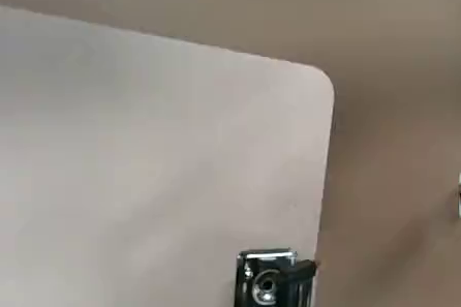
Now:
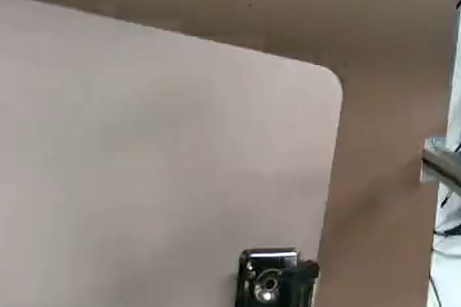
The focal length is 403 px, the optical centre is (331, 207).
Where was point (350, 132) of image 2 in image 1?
[385, 177]
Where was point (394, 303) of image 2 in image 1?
out of view
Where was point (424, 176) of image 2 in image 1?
out of view
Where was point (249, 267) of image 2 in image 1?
moved
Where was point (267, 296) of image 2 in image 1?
moved
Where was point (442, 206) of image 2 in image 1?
out of view
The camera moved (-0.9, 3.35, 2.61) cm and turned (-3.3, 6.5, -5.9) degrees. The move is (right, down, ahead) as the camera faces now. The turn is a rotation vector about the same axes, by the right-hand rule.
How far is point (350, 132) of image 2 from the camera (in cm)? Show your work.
Same point in image 1: (385, 177)
Lens distortion: small
Without the rotation = (385, 177) rotated by (3.3, -6.5, 5.9) degrees = (343, 157)
Disparity in y = 157 - 132 = 25 px
Pixels from centre = 157 - 207 = -50 px
Depth = (focal length * move down - pixels from centre * move ahead) / disparity = (403 * 3.35 - (-50) * 2.61) / 25 = (1350.05 - (-130.5)) / 25 = 1480.55 / 25 = 59.2 cm
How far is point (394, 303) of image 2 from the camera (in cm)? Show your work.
Same point in image 1: out of view, so can't triangulate
Depth by eye ~ 75.6 cm
